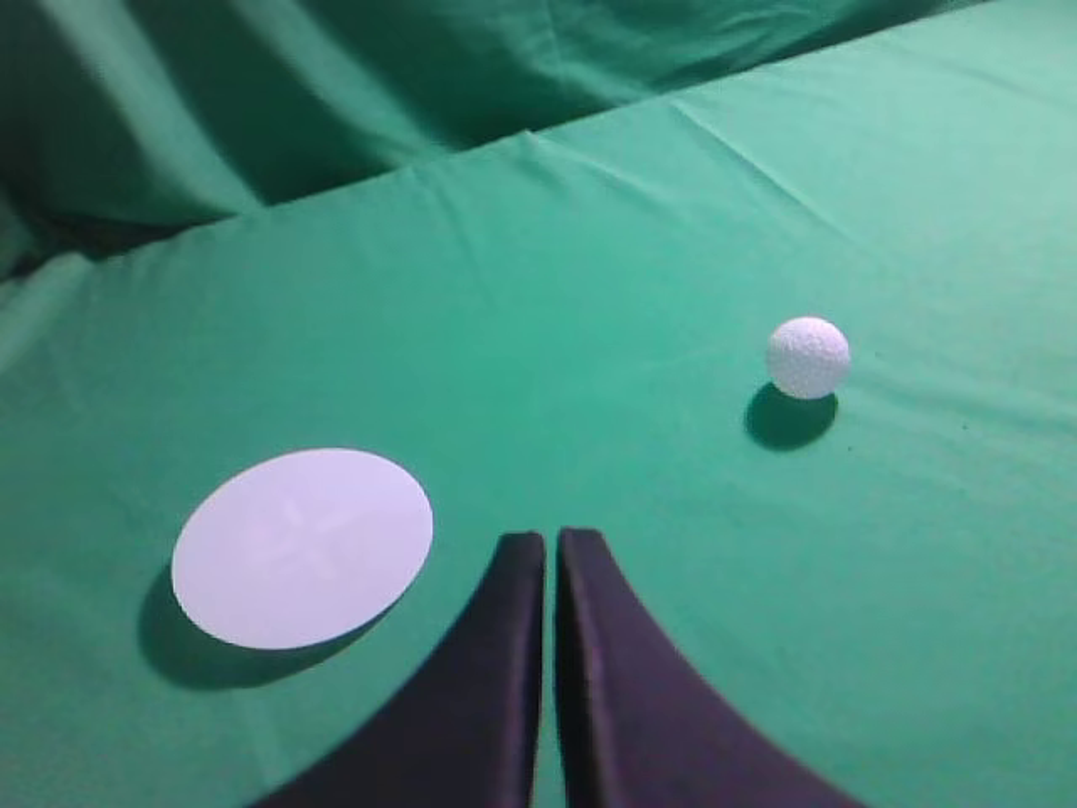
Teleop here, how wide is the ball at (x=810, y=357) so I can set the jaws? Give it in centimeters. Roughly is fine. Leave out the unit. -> 4
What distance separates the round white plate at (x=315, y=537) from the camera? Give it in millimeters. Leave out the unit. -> 392
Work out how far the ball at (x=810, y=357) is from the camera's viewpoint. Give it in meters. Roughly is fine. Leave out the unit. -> 0.40
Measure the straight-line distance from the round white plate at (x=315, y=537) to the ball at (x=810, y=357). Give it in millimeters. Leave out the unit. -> 250
